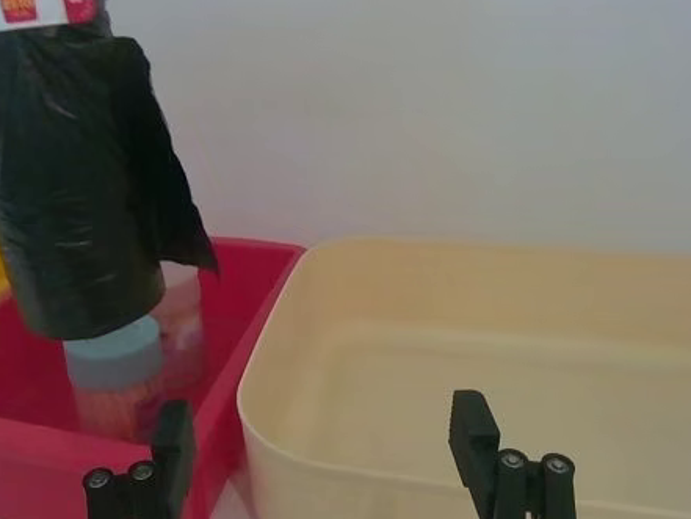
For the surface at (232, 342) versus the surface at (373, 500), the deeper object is the surface at (232, 342).
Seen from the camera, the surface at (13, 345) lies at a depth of 38.2 cm.
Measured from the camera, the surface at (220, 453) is 29.8 cm away.
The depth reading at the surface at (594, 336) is 47.2 cm.
